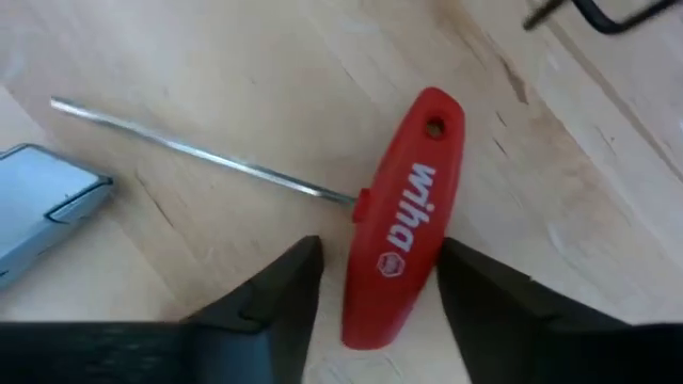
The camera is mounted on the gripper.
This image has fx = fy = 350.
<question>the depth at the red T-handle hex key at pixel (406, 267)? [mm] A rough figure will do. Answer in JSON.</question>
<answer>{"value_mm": 82}</answer>
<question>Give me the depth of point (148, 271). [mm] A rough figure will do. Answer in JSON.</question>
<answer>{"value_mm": 93}</answer>
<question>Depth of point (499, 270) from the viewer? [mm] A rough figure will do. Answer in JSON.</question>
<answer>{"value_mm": 79}</answer>
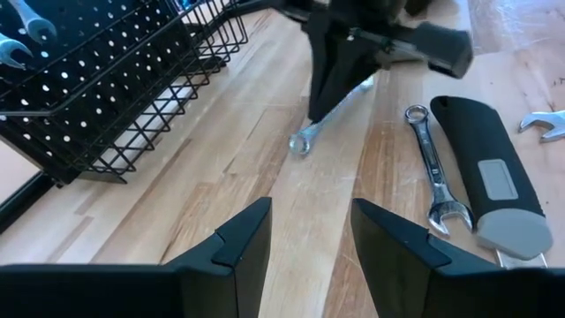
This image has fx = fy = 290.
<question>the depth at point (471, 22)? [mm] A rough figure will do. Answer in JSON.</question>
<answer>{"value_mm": 329}</answer>
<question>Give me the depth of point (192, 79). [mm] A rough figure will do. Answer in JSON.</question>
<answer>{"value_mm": 473}</answer>
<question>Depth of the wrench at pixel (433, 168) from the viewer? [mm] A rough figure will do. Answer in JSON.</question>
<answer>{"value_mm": 203}</answer>
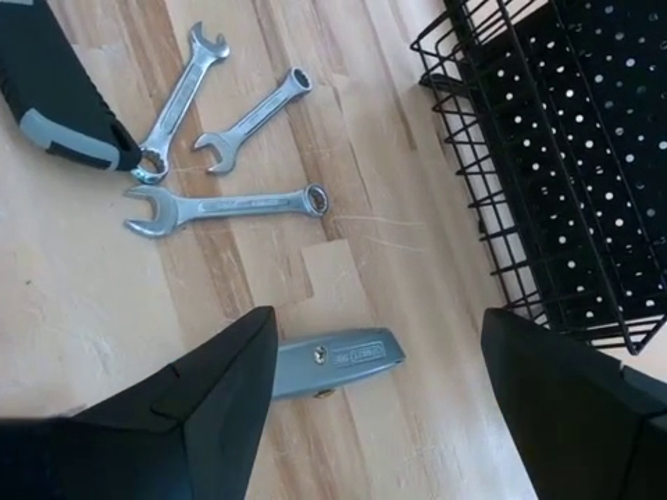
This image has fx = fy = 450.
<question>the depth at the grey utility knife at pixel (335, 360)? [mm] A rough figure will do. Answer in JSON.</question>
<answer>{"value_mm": 244}</answer>
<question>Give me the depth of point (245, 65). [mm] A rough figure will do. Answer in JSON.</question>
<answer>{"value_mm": 290}</answer>
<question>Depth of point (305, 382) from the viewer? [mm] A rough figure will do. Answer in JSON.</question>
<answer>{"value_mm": 225}</answer>
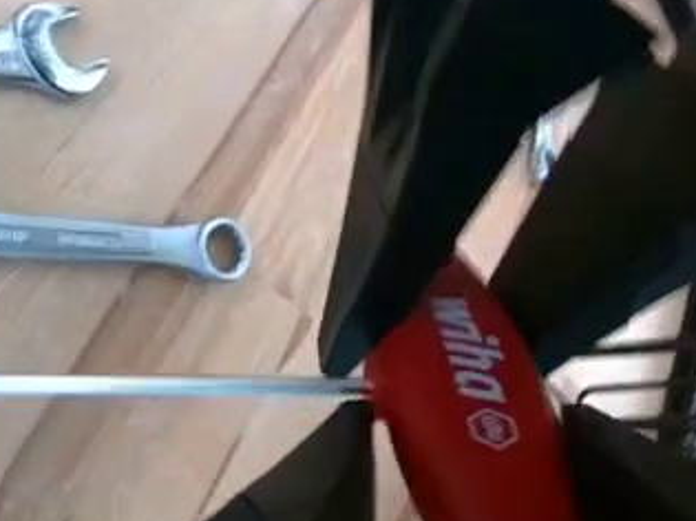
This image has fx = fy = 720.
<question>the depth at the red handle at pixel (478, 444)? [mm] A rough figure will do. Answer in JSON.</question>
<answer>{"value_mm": 94}</answer>
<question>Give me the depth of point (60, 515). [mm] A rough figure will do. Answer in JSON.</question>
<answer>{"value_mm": 183}</answer>
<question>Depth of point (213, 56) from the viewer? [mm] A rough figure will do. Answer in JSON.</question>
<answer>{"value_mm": 230}</answer>
